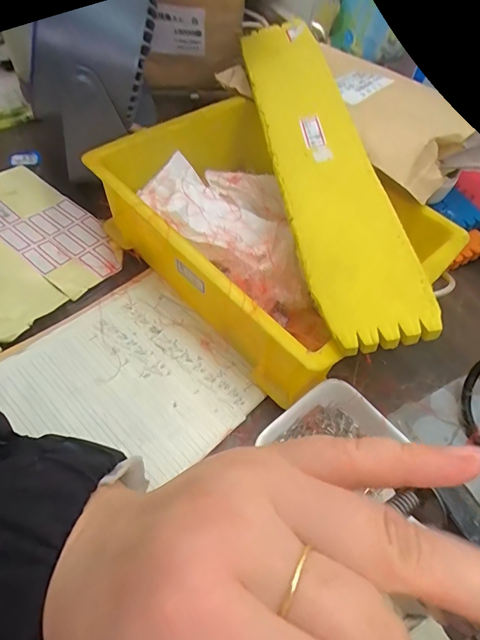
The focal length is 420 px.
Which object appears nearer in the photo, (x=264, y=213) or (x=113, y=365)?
(x=113, y=365)

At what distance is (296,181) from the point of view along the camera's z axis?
0.295m

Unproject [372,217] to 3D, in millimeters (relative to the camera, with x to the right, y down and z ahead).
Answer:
(83, -65, 263)

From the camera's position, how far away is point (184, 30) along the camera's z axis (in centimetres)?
43.7

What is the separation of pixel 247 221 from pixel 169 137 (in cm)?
10.3

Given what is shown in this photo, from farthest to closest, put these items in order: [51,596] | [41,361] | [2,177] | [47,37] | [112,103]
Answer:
[2,177]
[112,103]
[47,37]
[41,361]
[51,596]

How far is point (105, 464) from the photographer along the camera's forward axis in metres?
0.173

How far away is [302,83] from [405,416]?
278mm

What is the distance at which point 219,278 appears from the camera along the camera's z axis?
0.251 meters

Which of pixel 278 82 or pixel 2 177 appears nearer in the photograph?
pixel 278 82

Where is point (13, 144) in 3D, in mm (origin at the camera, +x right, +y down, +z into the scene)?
(-257, -200, 476)

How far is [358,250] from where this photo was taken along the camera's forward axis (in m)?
0.250

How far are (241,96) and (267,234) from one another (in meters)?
0.143

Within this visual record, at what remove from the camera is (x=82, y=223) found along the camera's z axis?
389 millimetres

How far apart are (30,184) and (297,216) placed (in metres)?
0.286

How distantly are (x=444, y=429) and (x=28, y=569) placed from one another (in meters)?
0.269

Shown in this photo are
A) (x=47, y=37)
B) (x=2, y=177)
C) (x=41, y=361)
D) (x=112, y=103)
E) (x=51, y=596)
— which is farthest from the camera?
(x=2, y=177)

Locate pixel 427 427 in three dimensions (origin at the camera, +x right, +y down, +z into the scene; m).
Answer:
(0.133, 0.077, 0.297)

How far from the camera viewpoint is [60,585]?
0.430ft

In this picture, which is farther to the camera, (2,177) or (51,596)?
(2,177)

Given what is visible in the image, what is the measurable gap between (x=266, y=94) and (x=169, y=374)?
0.241m

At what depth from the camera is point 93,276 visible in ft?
1.144

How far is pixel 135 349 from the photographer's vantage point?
31.0cm
